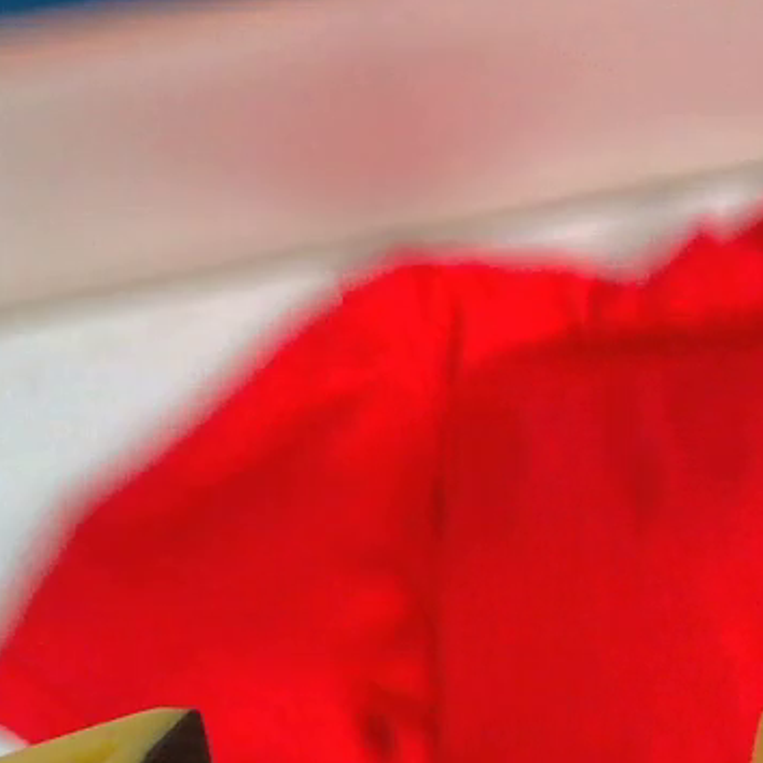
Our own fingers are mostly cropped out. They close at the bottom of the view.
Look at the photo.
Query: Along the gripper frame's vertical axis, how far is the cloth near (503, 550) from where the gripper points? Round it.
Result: down 4 inches
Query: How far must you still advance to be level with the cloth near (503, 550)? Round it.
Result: 7 inches
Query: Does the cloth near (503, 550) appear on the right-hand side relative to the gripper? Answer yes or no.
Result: yes
